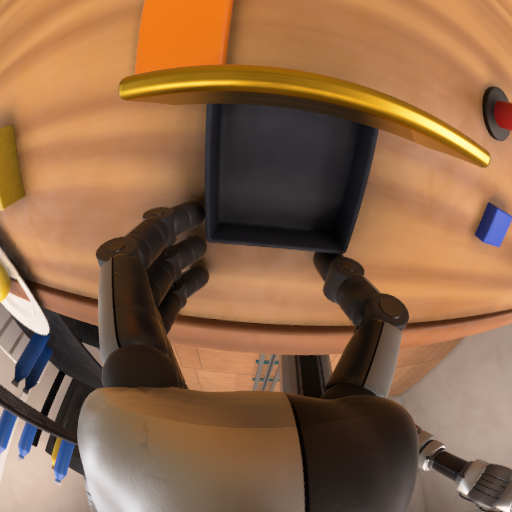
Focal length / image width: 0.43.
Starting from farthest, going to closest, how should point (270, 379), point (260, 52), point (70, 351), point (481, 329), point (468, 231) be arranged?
point (270, 379) > point (70, 351) > point (481, 329) > point (468, 231) > point (260, 52)

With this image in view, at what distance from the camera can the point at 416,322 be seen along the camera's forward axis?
189 mm

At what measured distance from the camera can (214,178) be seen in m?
0.104

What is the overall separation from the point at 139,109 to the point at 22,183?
14.5 cm

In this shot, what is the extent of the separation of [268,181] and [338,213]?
46mm

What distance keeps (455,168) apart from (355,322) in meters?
0.130

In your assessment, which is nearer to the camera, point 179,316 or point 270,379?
point 179,316

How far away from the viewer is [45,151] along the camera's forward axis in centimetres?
9.7

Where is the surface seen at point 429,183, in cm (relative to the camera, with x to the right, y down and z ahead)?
(11.6, -4.8, 10.9)

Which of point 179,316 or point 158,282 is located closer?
point 158,282

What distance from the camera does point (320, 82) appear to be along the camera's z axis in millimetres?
25

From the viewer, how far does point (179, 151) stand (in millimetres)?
107

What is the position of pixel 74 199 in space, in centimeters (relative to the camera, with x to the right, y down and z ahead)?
(-13.7, -4.3, 12.1)

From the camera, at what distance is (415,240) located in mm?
134

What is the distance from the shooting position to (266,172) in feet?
0.365

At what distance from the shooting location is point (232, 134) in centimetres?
10.0

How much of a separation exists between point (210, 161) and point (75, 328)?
1.661 metres

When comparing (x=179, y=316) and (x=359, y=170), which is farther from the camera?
(x=179, y=316)

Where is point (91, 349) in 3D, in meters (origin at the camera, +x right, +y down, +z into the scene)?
(-1.810, 1.029, 1.783)

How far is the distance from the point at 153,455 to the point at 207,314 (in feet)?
0.543

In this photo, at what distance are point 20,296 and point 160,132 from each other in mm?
339

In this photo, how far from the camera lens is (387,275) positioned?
0.153m

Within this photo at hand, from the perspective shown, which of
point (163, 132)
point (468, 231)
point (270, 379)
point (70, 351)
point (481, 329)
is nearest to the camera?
point (163, 132)
